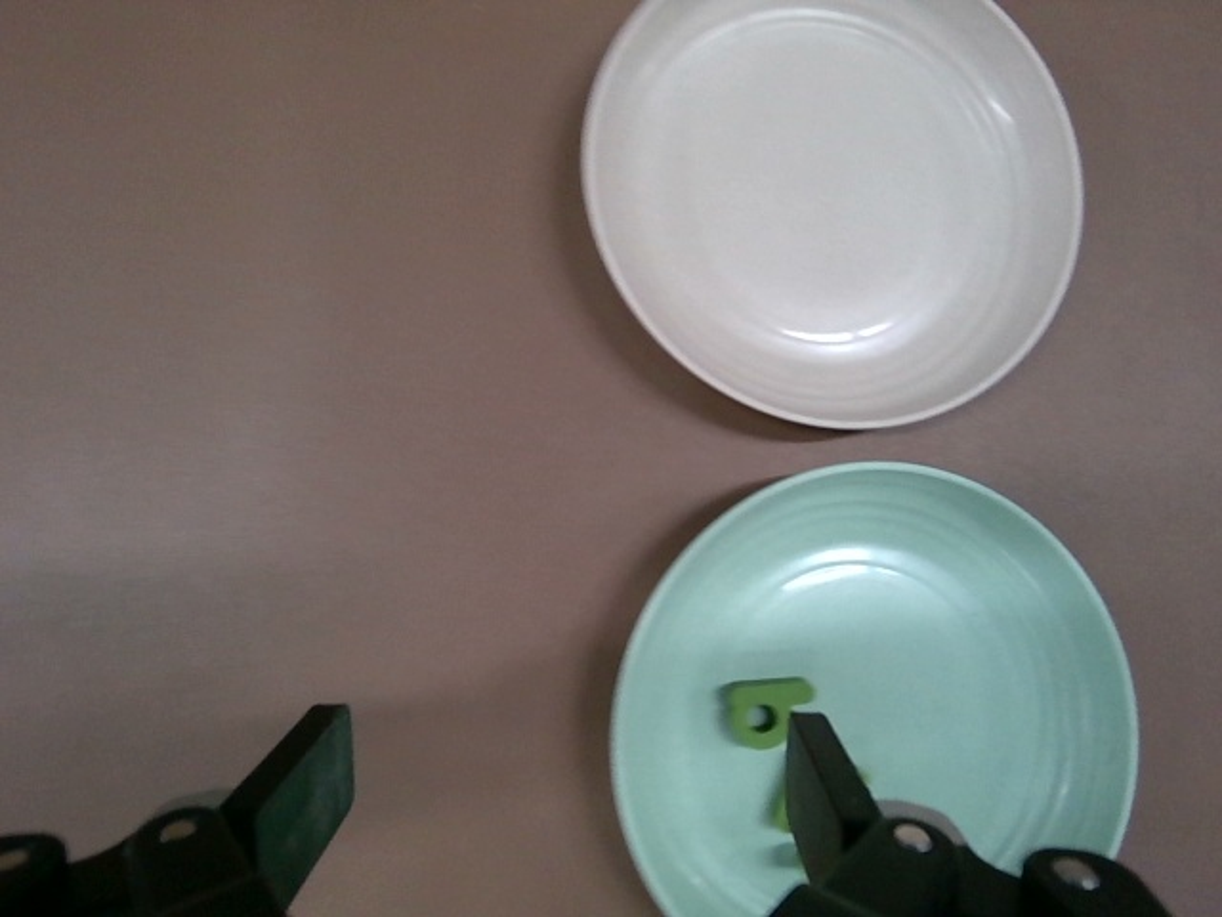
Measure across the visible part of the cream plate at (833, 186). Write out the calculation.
Real span: about 19.7 cm
Edges: (589, 213), (1081, 213)
Span in pixels = 1081 - 589 = 492 px
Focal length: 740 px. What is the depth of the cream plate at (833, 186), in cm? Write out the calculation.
Depth = focal length * real span / span in pixels = 740 * 19.7 / 492 = 29.6 cm
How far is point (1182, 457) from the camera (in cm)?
31.7
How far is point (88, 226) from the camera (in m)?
0.28
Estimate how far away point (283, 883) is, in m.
0.12
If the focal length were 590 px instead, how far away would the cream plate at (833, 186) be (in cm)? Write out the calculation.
Depth = focal length * real span / span in pixels = 590 * 19.7 / 492 = 23.6 cm
